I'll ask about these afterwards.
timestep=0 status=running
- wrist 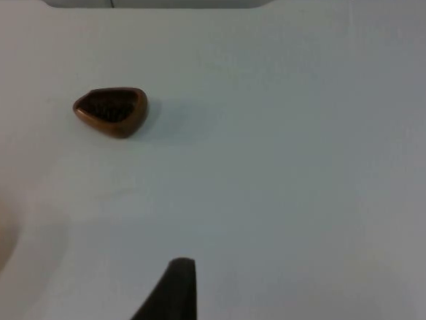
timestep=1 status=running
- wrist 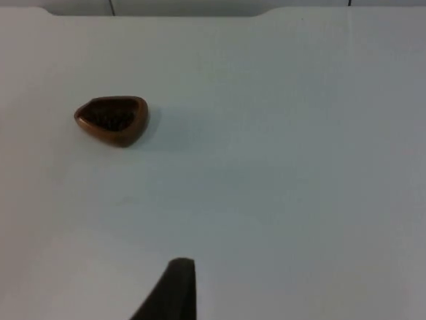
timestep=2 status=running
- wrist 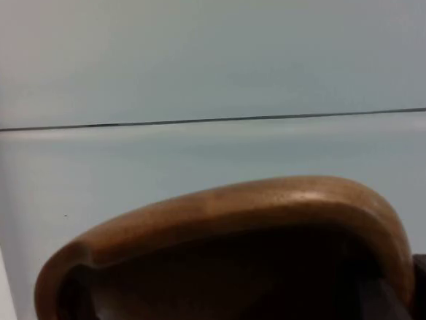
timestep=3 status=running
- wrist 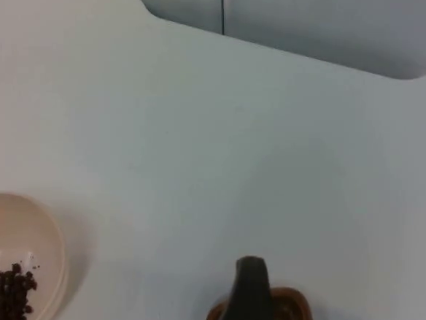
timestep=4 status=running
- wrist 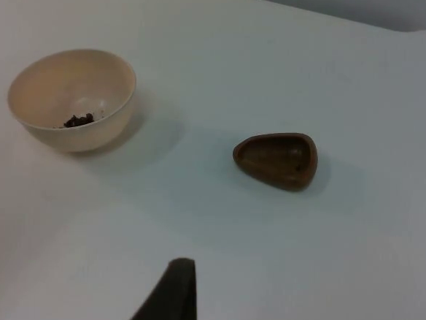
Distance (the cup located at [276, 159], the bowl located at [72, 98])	28 cm
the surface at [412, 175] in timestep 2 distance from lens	46 cm
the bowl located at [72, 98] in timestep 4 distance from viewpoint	58 cm
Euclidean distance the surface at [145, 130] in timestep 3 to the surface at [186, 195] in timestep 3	10 cm
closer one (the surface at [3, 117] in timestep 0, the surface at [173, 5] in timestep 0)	the surface at [3, 117] in timestep 0
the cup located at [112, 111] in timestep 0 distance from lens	55 cm
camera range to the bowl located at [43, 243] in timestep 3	45 cm
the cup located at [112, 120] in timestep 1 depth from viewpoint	57 cm
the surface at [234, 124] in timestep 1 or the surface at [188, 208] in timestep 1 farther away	the surface at [234, 124] in timestep 1
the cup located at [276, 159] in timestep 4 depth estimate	51 cm
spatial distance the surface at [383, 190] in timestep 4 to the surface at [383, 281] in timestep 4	11 cm
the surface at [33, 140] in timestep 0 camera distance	56 cm
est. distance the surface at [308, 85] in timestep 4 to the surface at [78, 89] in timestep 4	31 cm
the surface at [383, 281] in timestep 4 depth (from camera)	41 cm
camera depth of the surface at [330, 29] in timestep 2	43 cm
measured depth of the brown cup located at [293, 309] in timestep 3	40 cm
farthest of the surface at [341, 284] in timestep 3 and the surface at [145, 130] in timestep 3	the surface at [145, 130] in timestep 3
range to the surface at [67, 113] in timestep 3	55 cm
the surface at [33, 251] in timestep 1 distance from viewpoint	46 cm
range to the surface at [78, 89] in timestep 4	58 cm
